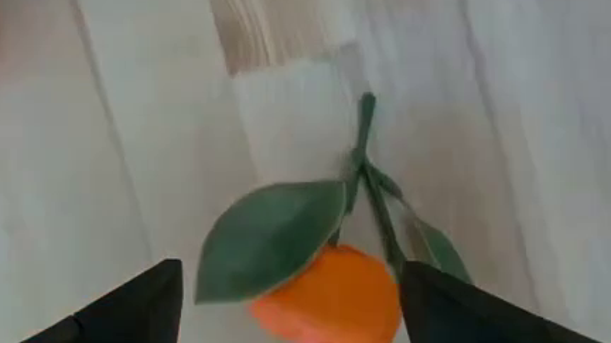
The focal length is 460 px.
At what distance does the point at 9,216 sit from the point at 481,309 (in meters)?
0.16

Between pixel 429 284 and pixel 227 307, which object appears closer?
pixel 429 284

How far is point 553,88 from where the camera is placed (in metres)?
0.16

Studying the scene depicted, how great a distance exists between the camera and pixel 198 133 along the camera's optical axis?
0.518 feet

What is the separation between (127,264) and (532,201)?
14.1 centimetres

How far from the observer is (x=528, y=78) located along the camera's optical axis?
0.521ft

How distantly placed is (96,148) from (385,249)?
0.11 meters

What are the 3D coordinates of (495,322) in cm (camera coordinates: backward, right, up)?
(-7.5, 3.0, -2.4)

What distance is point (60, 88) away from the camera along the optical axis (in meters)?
0.16

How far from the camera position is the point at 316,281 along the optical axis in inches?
5.10

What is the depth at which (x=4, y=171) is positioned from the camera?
6.18 inches

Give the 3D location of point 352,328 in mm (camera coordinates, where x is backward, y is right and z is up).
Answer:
(-130, 13, -45)

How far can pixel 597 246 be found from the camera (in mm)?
160

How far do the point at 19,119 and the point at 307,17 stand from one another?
109 mm

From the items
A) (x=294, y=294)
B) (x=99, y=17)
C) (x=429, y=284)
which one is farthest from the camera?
(x=99, y=17)

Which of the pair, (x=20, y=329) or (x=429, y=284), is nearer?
(x=429, y=284)

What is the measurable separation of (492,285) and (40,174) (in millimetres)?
164

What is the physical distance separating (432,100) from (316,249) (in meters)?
0.07

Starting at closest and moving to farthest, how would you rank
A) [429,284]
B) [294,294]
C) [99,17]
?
[429,284] < [294,294] < [99,17]

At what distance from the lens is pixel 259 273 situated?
0.13m

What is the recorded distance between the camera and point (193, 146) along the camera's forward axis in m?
0.16

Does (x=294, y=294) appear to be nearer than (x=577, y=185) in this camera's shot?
Yes

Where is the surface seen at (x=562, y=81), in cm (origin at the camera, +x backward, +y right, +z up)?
(-15.9, 8.2, 2.9)
